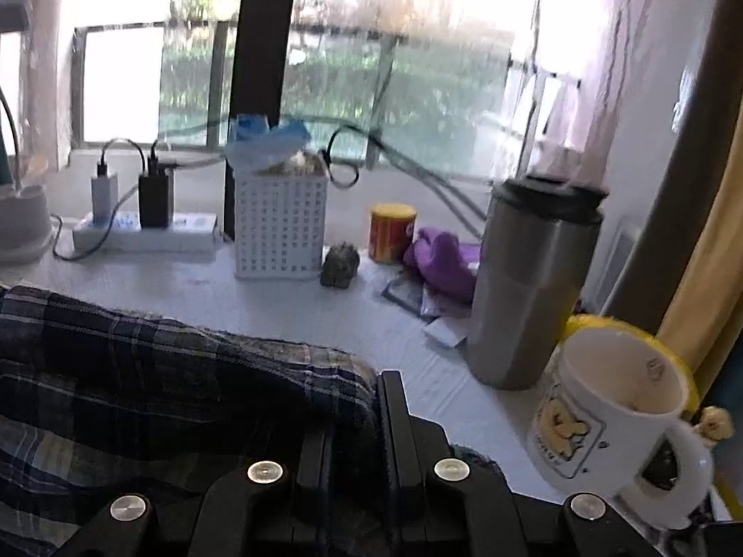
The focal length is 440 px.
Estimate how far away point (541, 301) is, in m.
0.297
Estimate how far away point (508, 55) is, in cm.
179.7
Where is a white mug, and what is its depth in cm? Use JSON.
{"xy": [595, 370], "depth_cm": 27.6}
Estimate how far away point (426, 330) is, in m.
0.390
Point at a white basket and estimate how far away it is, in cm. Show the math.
Location: (278, 212)
Opposite edges: (234, 218), (324, 218)
Apparent size = 324 - 234 = 90 px
Physical size ≈ 9.3 cm
Depth = focal length × physical size / apparent size = 440 × 9.3 / 90 = 45.5 cm
